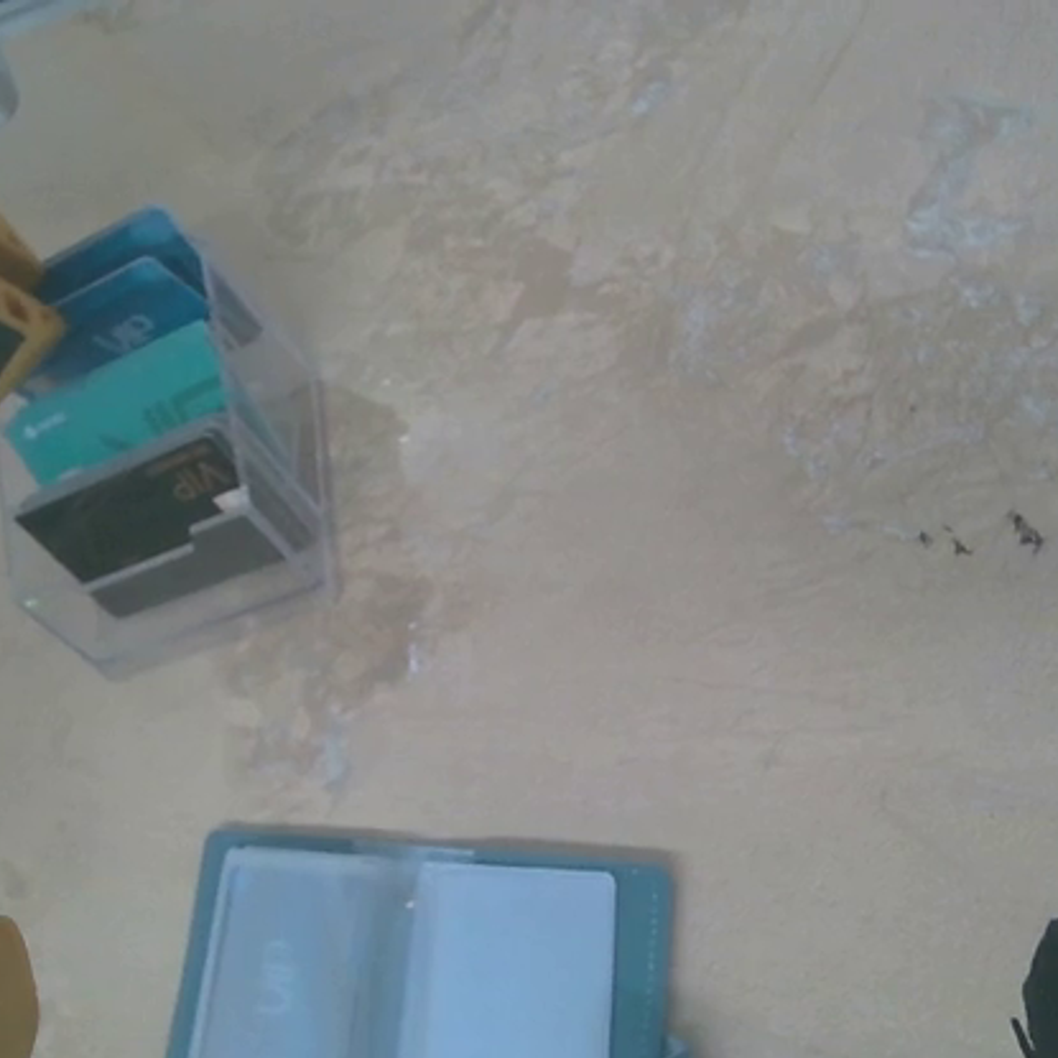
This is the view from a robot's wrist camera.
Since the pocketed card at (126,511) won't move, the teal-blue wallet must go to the left in the image to meet it.
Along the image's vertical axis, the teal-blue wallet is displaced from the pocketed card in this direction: down.
